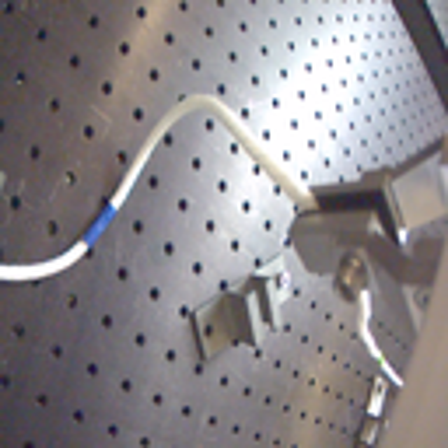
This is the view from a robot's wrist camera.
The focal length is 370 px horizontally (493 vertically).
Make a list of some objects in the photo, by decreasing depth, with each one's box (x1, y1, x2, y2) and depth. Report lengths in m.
metal bracket: [357, 374, 388, 448]; 0.385 m
metal bracket: [192, 256, 290, 360]; 0.246 m

